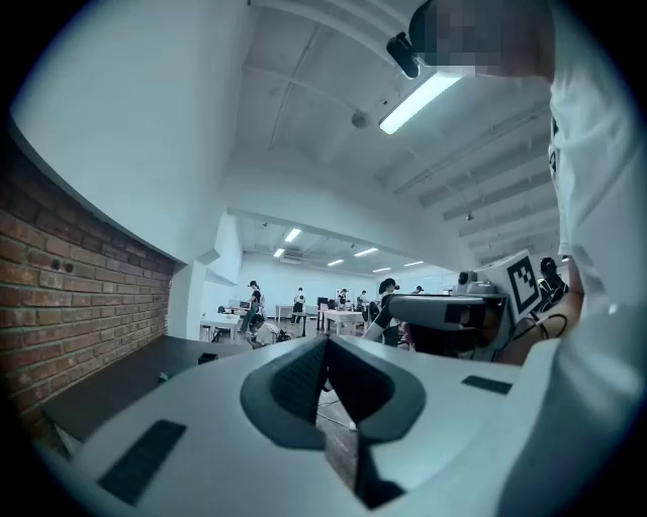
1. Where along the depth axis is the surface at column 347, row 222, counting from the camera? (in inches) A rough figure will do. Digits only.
87
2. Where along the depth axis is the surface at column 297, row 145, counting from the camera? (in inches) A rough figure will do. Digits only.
77
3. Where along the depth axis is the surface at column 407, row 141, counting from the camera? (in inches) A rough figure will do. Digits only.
62
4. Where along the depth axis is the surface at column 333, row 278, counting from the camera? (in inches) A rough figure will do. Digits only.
217
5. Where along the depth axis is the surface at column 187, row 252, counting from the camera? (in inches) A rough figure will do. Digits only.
43
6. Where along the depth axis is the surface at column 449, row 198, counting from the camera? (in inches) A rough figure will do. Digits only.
118
